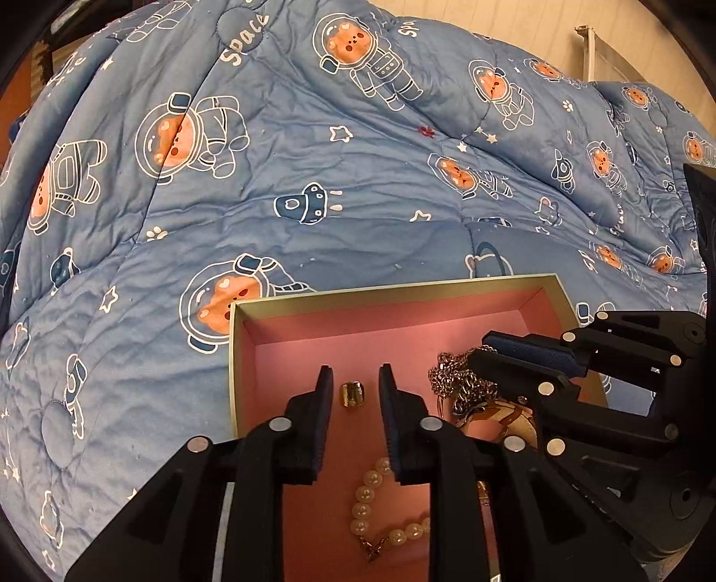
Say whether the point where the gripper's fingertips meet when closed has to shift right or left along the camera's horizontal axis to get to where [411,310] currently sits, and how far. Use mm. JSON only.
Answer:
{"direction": "right", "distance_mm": 30}

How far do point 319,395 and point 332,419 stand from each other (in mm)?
49

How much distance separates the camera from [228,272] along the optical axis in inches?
6.92

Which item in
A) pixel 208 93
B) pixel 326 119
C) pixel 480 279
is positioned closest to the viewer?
pixel 480 279

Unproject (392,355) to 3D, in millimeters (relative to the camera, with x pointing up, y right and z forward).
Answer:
(-32, 20, 158)

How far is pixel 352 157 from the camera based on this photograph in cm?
24.2

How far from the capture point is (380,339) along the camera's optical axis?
162 mm

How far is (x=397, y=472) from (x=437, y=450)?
1.3 centimetres

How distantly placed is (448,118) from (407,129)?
0.182 feet

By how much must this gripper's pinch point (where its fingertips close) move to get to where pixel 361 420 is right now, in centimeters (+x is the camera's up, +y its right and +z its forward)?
(-2.8, 0.3, 0.6)

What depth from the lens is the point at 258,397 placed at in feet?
0.44

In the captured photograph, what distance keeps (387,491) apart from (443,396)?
0.06 meters

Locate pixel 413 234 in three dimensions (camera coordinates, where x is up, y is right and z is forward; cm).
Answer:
(5.4, 4.5, 21.4)

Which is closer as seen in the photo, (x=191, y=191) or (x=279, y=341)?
(x=279, y=341)

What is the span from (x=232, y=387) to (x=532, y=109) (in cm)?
42.8

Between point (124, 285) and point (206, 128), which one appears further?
point (206, 128)

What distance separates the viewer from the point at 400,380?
151 millimetres

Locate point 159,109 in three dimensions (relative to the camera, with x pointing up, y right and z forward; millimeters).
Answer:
(157, -162, 137)

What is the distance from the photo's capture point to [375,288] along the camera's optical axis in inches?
4.87

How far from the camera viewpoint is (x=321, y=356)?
15.2 centimetres

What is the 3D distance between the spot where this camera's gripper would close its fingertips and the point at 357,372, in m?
0.02

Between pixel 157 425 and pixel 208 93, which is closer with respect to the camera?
pixel 157 425

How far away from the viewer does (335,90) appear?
0.22 metres

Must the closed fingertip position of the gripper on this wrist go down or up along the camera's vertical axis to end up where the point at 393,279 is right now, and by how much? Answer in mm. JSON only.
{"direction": "up", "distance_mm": 50}

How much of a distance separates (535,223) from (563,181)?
0.344 ft

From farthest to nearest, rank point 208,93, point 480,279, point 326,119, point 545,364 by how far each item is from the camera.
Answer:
point 326,119
point 208,93
point 480,279
point 545,364

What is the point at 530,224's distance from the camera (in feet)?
0.88
